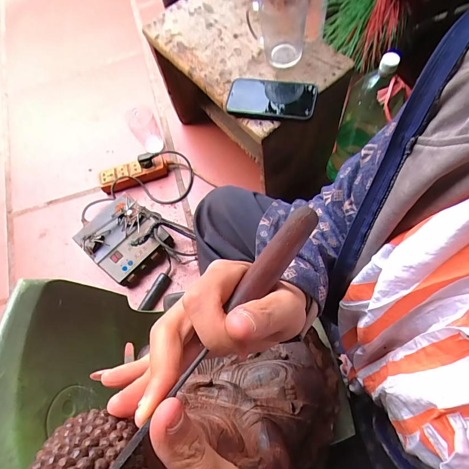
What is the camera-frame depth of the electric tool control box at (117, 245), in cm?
79.1
